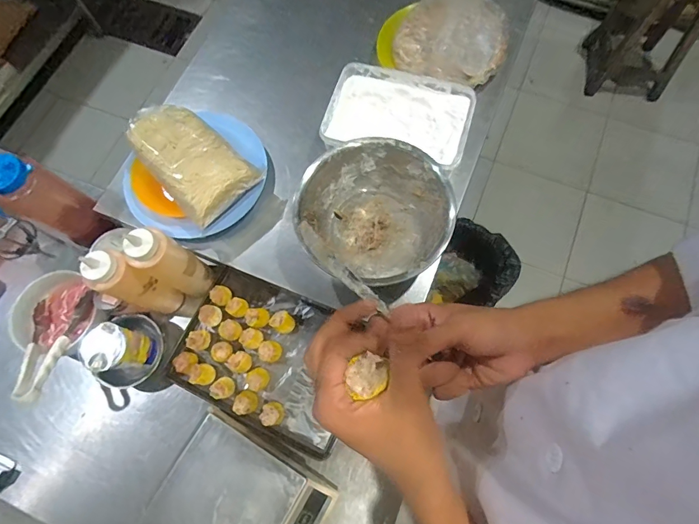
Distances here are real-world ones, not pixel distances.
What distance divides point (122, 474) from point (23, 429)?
192 millimetres

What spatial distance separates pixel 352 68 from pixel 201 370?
0.580 meters

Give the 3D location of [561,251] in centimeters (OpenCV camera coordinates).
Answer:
(112.5, -5.7, 205.9)

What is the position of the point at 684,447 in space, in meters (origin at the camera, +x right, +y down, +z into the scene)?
(0.159, 0.088, 0.181)

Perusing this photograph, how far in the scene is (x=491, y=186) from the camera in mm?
1998

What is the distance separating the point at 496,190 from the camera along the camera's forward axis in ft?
6.568

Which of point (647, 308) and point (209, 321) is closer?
point (647, 308)

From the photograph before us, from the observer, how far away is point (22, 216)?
0.661 m

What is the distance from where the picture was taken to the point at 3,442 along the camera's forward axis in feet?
2.188

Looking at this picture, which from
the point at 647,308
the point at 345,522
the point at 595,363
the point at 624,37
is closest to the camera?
the point at 595,363

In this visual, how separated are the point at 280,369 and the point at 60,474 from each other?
1.270ft

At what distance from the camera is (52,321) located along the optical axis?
2.221 ft

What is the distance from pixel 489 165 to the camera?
1.928 m

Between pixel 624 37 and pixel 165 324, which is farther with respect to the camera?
pixel 624 37

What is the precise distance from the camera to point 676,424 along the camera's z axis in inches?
7.56

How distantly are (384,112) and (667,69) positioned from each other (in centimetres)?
204.1

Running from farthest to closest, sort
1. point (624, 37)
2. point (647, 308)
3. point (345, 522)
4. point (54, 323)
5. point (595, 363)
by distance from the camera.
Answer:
point (624, 37)
point (54, 323)
point (345, 522)
point (647, 308)
point (595, 363)

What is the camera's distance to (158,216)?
65.4 centimetres

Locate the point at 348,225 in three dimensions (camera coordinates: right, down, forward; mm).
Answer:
(-1, -60, 659)

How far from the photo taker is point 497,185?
1.990 metres

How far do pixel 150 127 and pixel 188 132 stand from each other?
0.197 feet

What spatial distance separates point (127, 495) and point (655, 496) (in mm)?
715

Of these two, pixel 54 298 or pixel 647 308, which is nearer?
pixel 647 308
